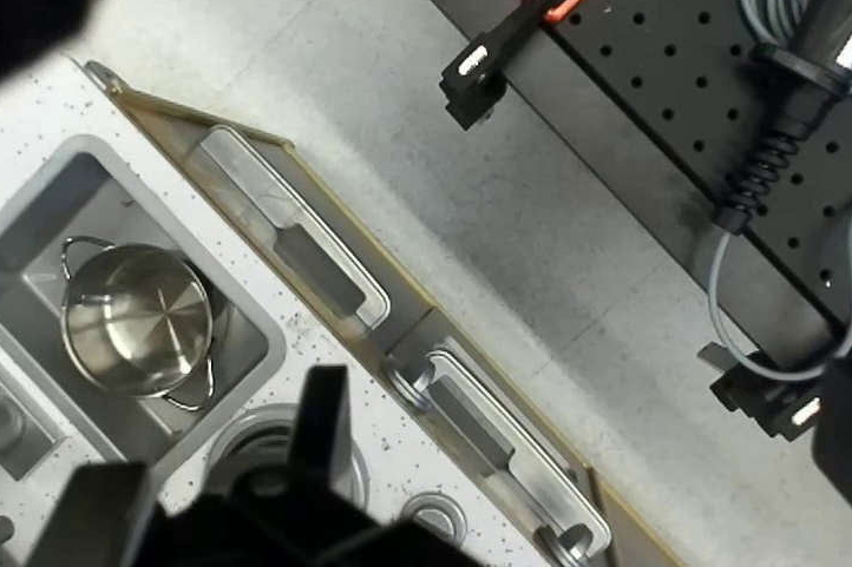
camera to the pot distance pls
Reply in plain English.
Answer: The distance from the camera to the pot is 29.2 inches.
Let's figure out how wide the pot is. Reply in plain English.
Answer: Edge to edge, the pot spans 5.1 inches.
